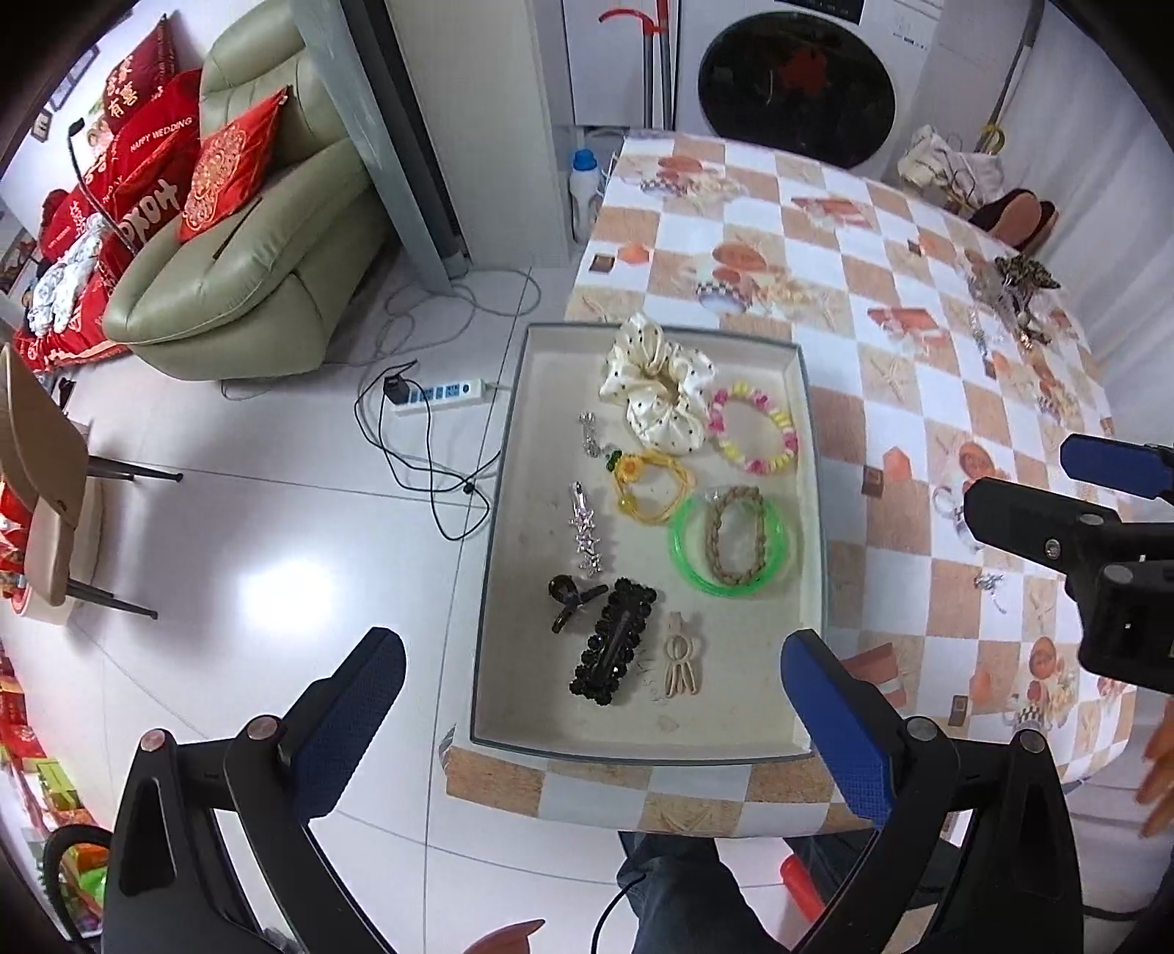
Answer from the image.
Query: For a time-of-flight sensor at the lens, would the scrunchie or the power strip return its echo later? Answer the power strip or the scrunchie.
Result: the power strip
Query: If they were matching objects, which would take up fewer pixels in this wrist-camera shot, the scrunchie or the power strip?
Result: the power strip
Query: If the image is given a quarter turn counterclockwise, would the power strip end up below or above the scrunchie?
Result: below
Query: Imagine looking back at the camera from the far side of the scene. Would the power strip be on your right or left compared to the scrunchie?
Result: right
